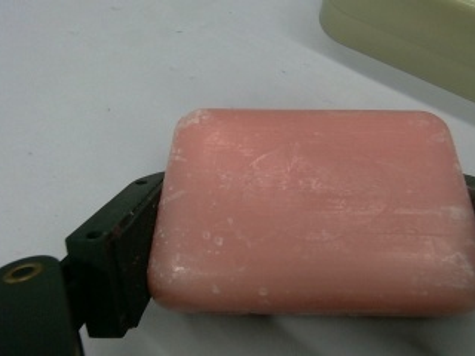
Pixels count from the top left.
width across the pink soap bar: 4.7 centimetres
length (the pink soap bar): 6.9 centimetres
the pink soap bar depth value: 6.8 centimetres
